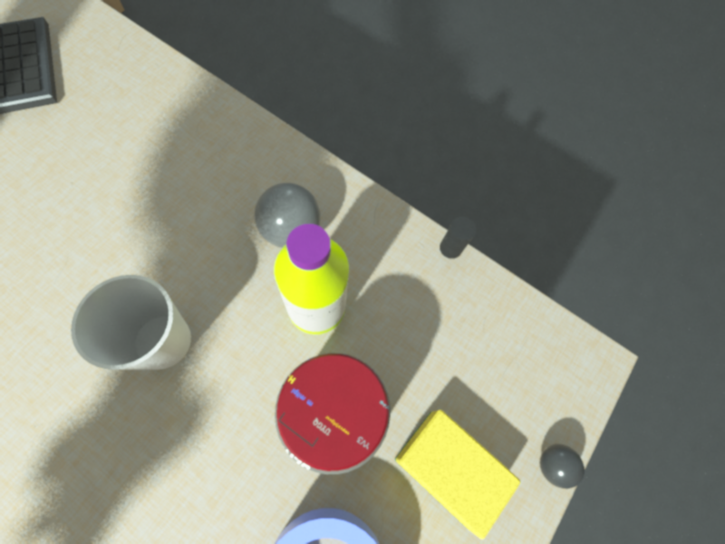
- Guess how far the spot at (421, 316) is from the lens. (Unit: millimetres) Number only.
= 441
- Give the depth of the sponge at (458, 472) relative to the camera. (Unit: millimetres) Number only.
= 357
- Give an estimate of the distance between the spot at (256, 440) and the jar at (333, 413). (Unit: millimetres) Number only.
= 126
